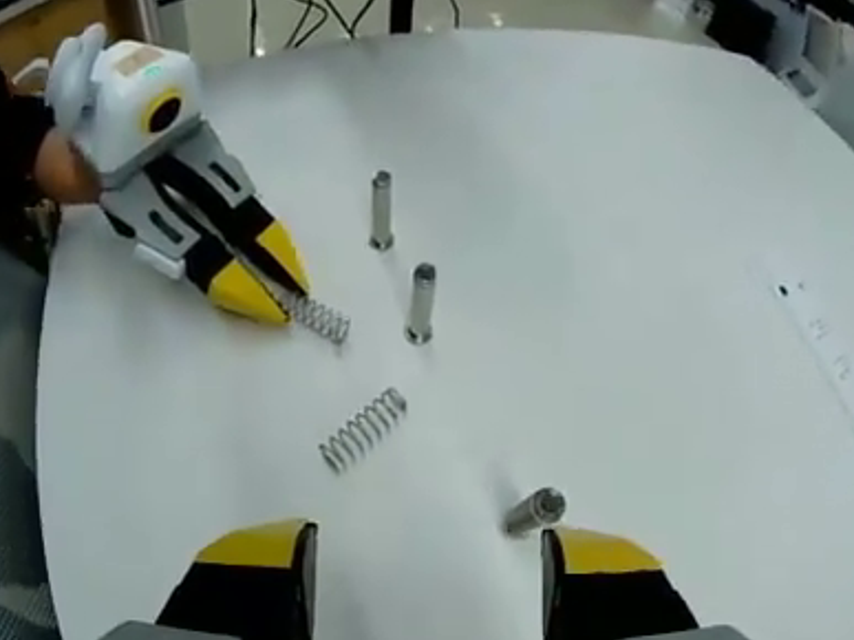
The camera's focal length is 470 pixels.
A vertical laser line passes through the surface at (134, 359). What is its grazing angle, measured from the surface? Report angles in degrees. 90°.
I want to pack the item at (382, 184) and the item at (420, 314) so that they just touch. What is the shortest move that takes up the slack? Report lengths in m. 0.065m.
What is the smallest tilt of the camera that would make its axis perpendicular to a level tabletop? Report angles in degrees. 33°.
